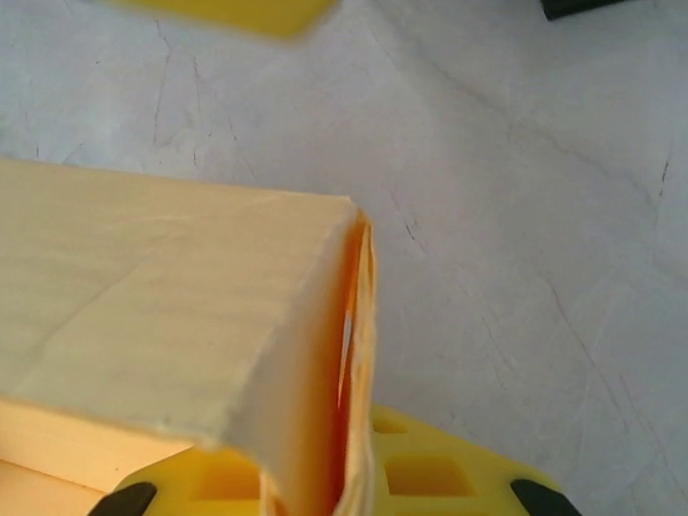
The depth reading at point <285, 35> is 9.1cm.
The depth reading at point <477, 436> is 19.9cm.
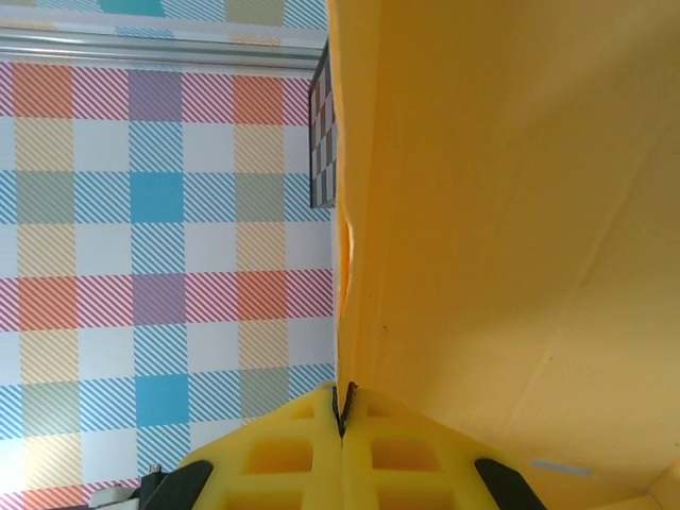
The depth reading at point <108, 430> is 69.9cm.
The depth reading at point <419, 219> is 12.5cm.
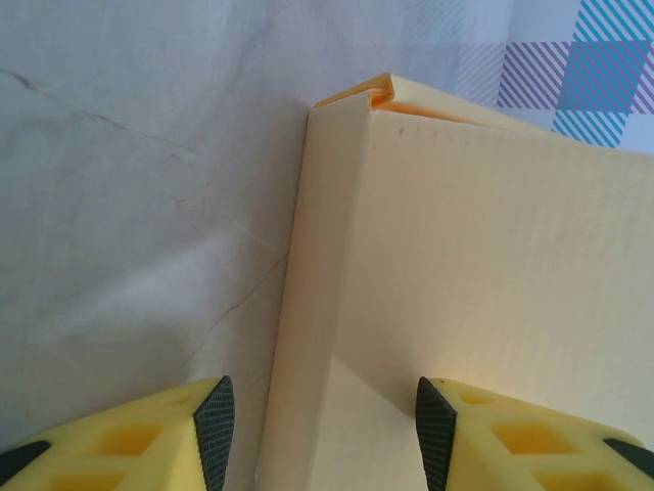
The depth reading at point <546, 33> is 54.5cm.
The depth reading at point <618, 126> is 54.8cm.
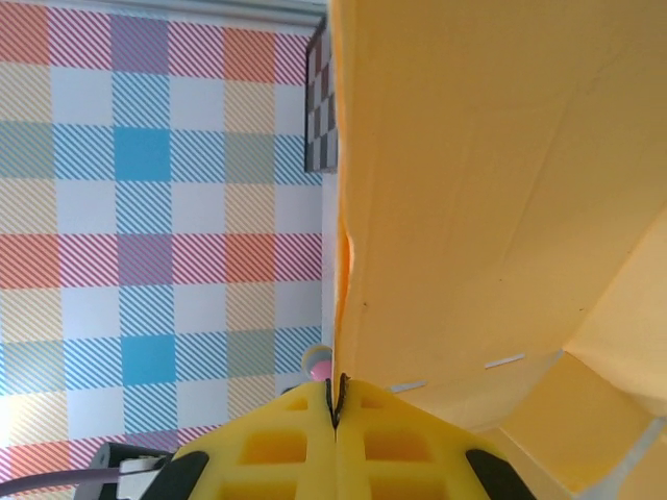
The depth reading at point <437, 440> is 6.6cm.
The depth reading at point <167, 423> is 72.0cm.
